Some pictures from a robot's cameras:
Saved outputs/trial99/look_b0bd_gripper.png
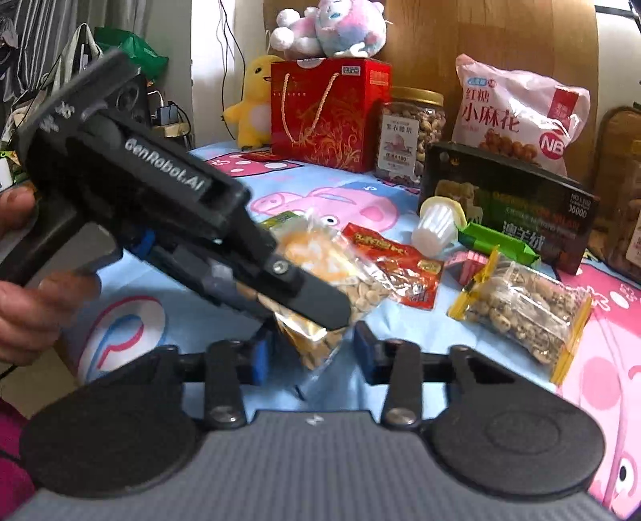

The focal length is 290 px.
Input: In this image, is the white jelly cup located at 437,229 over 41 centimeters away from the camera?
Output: No.
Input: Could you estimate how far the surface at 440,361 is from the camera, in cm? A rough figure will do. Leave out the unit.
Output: 8
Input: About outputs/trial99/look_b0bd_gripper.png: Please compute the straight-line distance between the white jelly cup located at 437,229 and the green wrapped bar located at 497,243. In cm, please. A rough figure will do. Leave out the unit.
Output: 5
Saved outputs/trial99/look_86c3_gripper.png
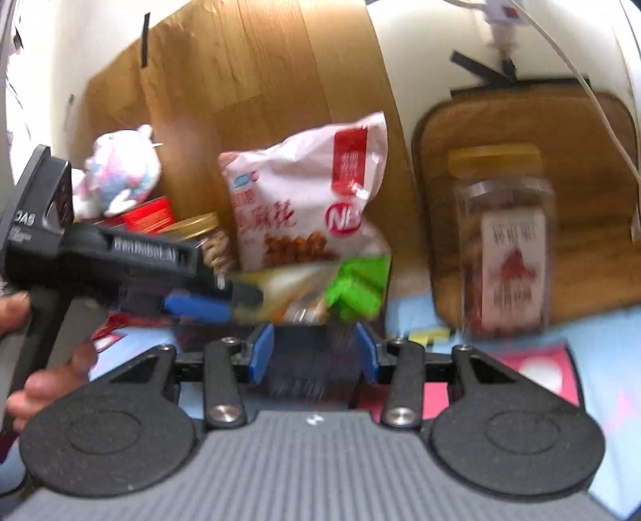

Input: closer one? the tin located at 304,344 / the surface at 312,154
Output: tin located at 304,344
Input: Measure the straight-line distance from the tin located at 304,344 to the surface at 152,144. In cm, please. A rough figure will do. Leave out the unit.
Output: 46
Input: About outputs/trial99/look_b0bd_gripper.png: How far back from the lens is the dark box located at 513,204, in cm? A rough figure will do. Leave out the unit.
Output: 24
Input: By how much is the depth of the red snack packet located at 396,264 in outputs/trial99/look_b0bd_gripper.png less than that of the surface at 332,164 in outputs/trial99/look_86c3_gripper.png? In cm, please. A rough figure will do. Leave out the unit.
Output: 13
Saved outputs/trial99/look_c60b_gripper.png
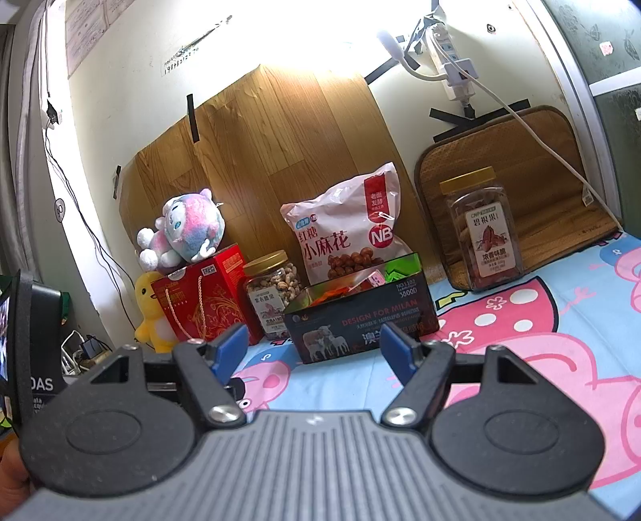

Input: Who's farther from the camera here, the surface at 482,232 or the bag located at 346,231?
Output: bag located at 346,231
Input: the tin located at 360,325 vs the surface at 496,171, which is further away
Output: surface at 496,171
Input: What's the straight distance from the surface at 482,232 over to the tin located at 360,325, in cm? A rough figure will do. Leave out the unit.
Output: 21
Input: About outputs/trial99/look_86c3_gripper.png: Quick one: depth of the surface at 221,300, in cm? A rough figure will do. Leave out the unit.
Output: 20
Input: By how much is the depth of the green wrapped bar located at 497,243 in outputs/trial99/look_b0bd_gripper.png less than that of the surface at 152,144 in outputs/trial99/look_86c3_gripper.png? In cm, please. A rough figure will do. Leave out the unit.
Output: 27
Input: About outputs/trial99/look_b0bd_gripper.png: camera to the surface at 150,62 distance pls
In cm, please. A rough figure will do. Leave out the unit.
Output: 60
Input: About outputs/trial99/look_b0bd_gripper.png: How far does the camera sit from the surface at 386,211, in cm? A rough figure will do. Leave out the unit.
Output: 33
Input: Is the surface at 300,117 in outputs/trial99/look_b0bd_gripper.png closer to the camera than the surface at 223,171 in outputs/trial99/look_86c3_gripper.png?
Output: No.
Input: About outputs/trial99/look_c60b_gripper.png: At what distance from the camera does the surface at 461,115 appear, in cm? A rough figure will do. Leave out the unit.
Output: 46
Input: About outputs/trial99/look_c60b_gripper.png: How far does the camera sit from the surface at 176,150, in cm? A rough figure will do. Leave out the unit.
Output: 64
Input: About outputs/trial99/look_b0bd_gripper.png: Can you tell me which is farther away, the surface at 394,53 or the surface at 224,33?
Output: surface at 224,33
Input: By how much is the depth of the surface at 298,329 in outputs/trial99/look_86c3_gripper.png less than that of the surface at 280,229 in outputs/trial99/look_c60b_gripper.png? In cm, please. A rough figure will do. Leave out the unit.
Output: 42
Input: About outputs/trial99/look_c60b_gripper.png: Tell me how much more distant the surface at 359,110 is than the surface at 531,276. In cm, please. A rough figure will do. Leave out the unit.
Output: 17
